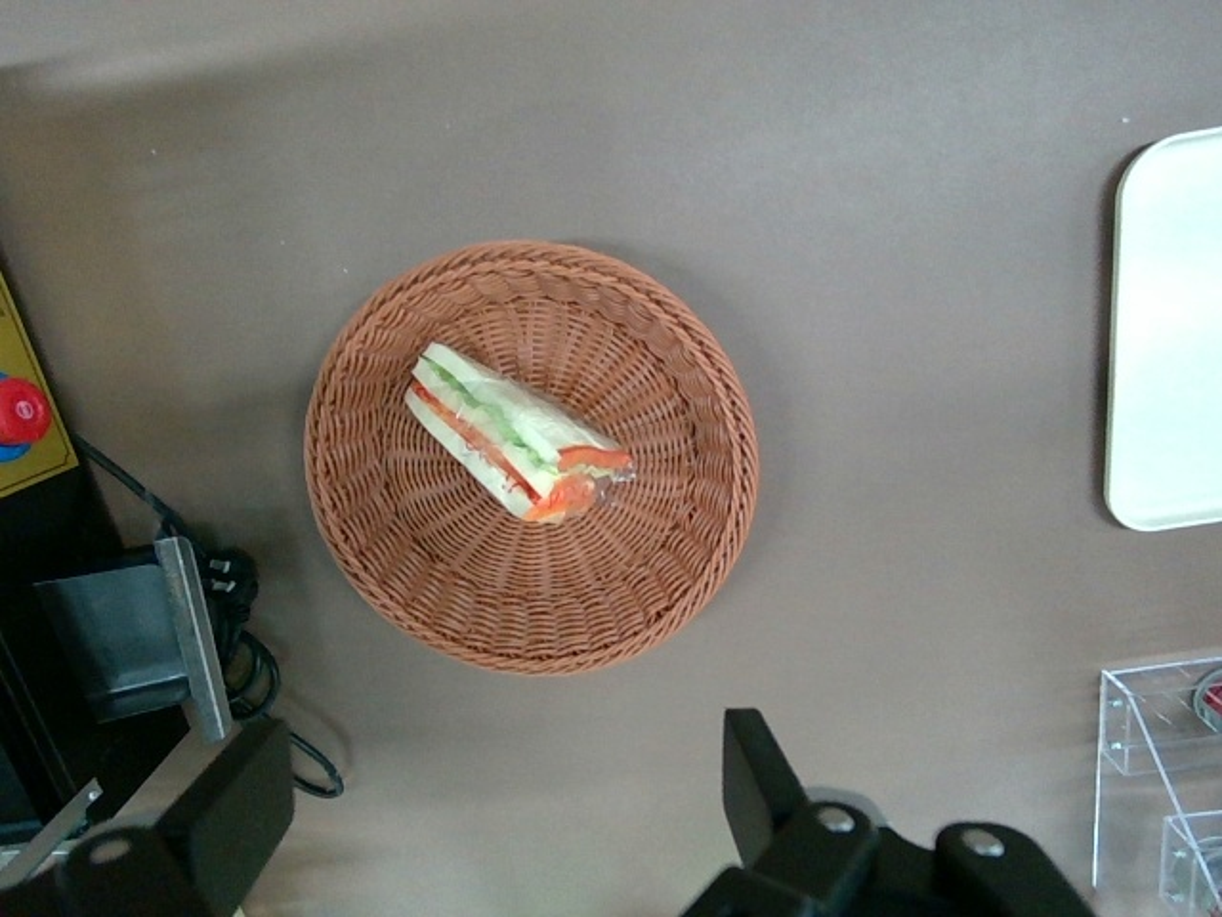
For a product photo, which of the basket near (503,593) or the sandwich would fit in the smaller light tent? the sandwich
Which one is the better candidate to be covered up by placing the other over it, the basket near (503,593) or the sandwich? the sandwich
